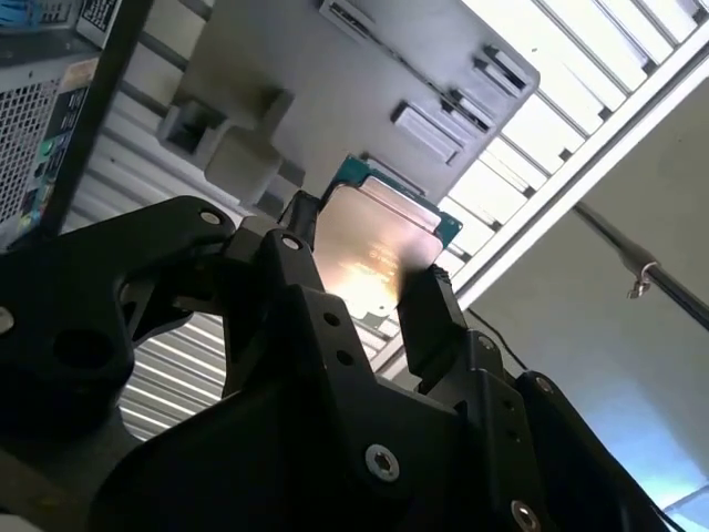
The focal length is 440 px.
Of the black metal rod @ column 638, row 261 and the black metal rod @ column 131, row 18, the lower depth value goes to the black metal rod @ column 131, row 18.
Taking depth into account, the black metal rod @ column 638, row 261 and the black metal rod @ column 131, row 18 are 57.1 centimetres apart.
